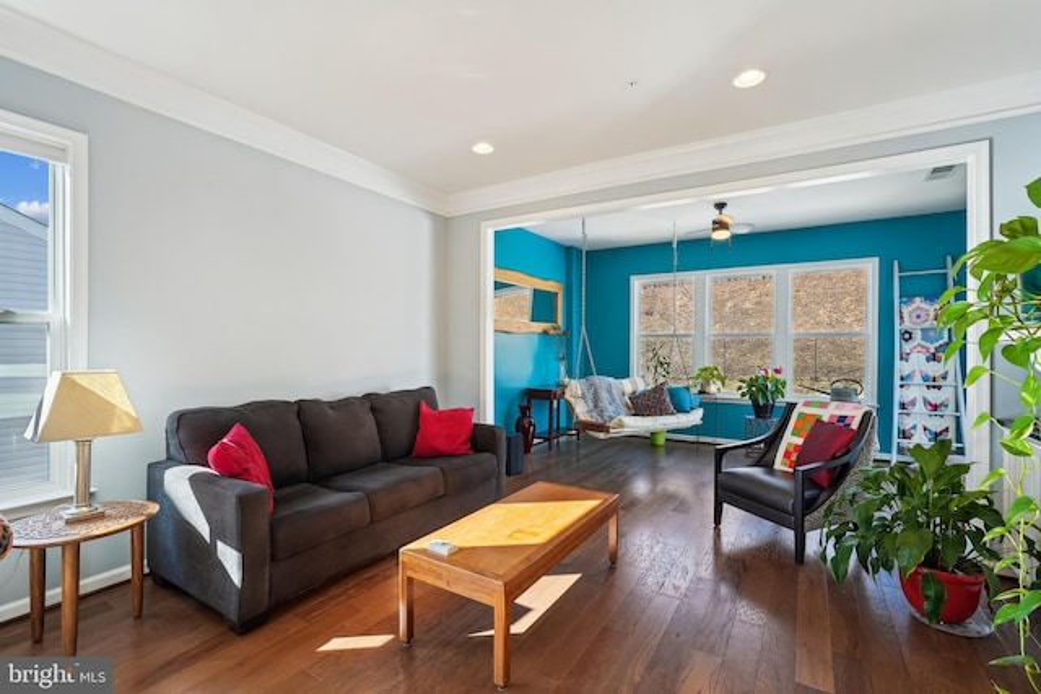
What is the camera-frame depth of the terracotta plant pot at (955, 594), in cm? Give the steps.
Opposite edges: (899, 580), (983, 589)
Actual size across the line of sight: about 37.7 cm
Size in the image = sqrt((983 - 899)^2 + (589 - 580)^2) = 84 px
Focal length: about 490 px
Depth = focal length * actual size / size in the image = 490 * 37.7 / 84 = 219.9 cm
